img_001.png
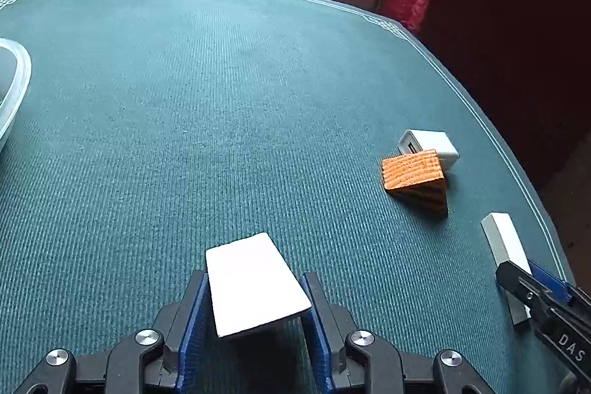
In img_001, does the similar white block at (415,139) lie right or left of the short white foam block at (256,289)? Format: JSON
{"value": "right"}
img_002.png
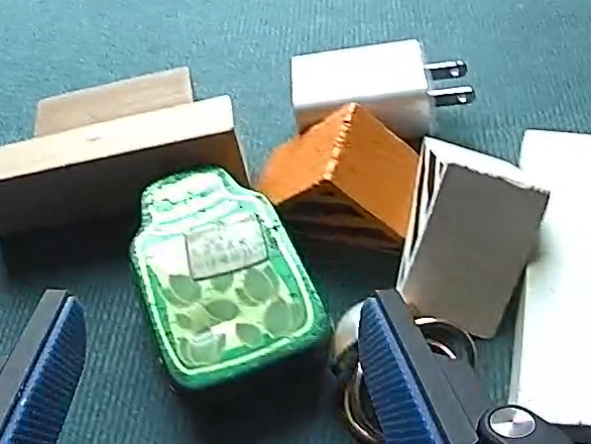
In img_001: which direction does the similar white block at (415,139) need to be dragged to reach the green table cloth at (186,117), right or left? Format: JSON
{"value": "left"}
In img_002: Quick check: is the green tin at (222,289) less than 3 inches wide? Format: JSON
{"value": true}
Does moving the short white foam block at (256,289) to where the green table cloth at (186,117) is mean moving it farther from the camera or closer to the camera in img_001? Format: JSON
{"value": "farther"}
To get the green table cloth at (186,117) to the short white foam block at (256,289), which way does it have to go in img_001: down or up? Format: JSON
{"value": "down"}
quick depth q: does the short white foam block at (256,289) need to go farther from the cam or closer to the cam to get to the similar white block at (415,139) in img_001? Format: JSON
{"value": "farther"}
